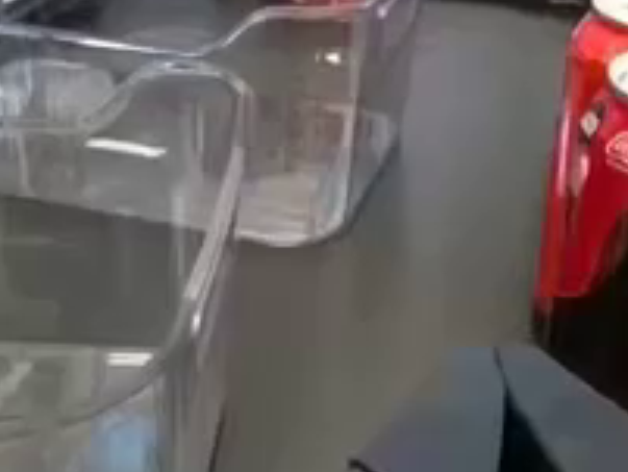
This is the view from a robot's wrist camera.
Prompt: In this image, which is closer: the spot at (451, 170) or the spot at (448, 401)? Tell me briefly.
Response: The spot at (448, 401).

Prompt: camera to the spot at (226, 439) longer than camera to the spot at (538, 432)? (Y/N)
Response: Y

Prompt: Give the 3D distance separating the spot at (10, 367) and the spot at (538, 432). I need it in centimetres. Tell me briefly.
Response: approx 25.9 centimeters

